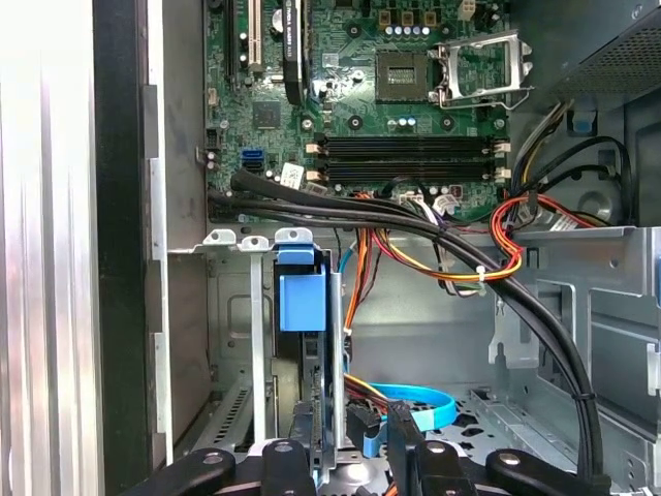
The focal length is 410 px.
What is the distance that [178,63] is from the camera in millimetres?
269

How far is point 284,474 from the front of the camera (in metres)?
0.092

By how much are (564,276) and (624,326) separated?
2.22 inches

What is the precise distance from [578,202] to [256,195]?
272mm

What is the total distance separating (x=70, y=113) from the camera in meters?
0.338

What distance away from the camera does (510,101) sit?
319 millimetres

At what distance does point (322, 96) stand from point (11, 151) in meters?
0.263

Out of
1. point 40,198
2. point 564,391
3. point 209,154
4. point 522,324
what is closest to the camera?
point 564,391

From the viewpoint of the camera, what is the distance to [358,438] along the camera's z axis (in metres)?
0.161

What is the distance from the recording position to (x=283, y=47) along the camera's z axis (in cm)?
26.0

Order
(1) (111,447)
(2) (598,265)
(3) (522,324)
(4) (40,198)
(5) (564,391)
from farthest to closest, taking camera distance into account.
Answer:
(4) (40,198) > (3) (522,324) > (5) (564,391) > (2) (598,265) > (1) (111,447)

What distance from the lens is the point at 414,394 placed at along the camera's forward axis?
0.759 ft

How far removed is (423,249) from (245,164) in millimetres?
164

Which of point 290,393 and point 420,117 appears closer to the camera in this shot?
point 290,393

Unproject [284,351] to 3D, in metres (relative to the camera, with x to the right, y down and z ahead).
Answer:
(-0.022, 0.047, 0.195)

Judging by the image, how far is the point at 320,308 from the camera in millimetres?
191

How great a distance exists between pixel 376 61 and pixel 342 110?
48 mm

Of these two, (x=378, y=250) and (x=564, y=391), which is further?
(x=378, y=250)

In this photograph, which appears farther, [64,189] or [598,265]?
[64,189]

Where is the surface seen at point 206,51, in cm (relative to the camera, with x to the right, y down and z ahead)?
(-10.0, -16.1, 32.4)

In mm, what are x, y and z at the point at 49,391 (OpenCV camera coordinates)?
(-240, 118, 343)

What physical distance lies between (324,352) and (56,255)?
27.2 cm

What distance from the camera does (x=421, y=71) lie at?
0.329 meters
